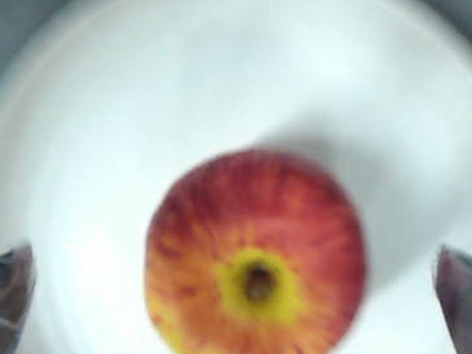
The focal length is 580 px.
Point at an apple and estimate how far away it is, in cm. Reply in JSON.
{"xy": [256, 250], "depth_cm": 15.3}
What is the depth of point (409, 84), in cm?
19.7
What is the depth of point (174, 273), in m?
0.15
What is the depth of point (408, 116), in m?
0.20
